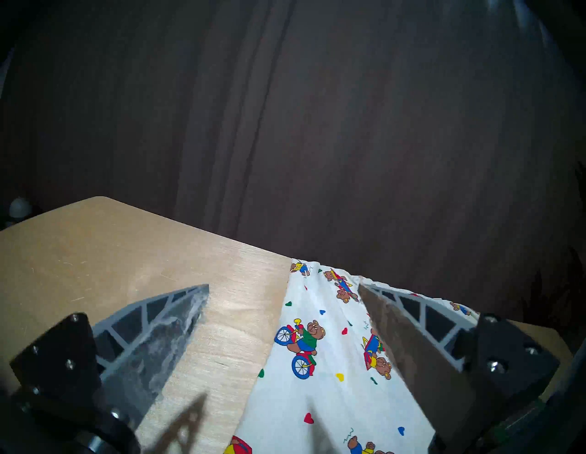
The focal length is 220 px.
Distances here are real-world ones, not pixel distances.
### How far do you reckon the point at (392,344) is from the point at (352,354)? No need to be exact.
Approx. 183 millimeters

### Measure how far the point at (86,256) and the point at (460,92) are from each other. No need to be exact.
Approx. 1246 millimeters

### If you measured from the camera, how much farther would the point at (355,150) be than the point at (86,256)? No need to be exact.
Approx. 670 millimeters

